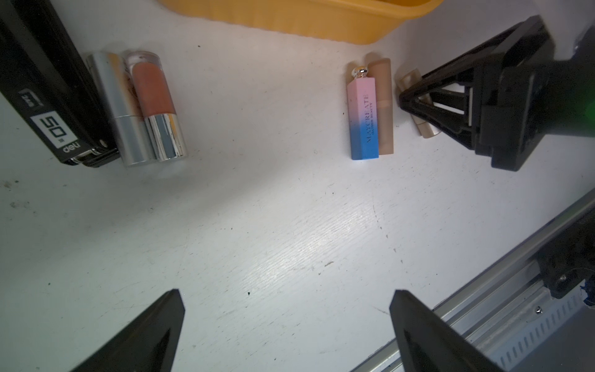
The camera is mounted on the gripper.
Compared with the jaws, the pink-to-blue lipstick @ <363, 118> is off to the right.
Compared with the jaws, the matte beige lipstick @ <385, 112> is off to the right.
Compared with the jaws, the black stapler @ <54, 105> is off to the left.
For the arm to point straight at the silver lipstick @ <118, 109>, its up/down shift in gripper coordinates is 0.065 m up.
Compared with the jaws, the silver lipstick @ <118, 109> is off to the left.
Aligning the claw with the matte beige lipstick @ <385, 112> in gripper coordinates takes 0.087 m to the right and 0.055 m up.
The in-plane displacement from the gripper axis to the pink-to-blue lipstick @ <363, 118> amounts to 0.064 m to the right and 0.051 m up.
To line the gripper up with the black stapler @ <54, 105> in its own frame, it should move 0.145 m to the left and 0.070 m up.
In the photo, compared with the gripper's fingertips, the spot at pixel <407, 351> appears lower.
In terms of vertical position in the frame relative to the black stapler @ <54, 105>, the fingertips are further down.
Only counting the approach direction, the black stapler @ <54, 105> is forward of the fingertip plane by 0.070 m.
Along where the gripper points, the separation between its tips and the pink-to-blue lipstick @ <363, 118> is 0.134 m.
